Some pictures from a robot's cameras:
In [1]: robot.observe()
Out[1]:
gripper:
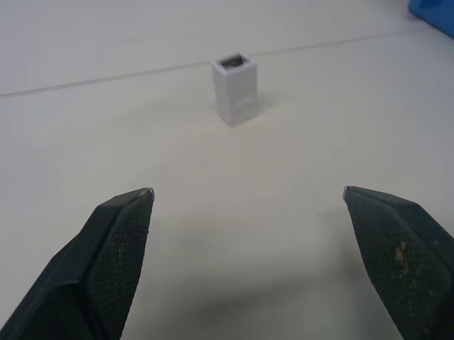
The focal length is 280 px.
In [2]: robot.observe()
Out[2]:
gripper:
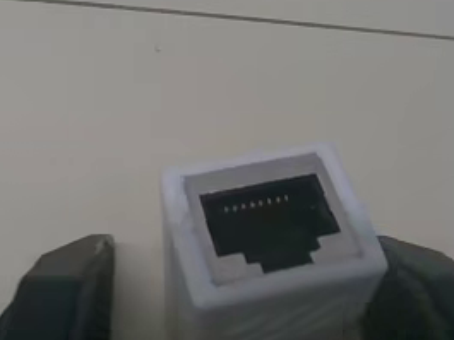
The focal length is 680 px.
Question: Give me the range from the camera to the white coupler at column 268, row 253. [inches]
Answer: 3.2 inches.

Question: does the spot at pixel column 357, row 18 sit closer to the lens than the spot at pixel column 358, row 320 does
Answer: No.

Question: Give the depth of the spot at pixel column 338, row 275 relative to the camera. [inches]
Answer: 3.2 inches.

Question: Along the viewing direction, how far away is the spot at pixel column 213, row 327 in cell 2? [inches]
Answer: 3.2 inches.

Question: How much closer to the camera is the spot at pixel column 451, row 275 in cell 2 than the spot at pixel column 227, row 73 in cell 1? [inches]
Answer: 2.4 inches.

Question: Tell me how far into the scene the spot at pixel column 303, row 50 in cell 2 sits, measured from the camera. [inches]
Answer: 5.8 inches.

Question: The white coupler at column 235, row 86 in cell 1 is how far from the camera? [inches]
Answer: 6.0 inches.

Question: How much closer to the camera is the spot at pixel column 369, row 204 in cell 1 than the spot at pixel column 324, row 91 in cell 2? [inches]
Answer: 2.2 inches.

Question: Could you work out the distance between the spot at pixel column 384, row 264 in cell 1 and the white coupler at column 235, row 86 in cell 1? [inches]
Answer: 4.4 inches.

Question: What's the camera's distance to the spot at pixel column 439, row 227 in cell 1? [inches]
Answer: 2.6 inches.

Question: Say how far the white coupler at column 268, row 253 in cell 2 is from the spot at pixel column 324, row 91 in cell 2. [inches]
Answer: 2.6 inches.

